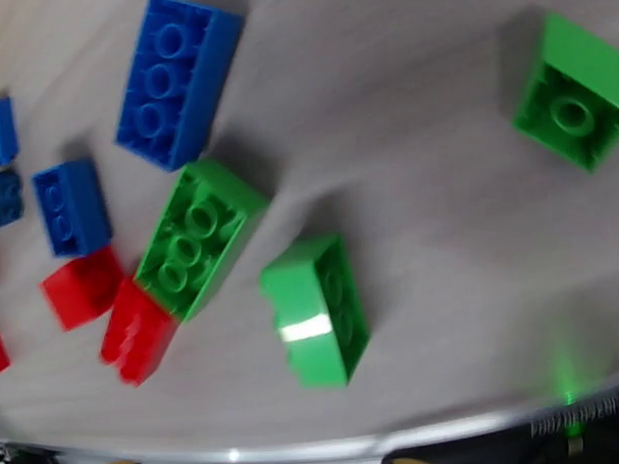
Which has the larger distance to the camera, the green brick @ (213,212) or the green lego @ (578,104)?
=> the green brick
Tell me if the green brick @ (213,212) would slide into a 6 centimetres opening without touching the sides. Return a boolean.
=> true
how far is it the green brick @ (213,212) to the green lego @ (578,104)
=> approx. 12.9 centimetres
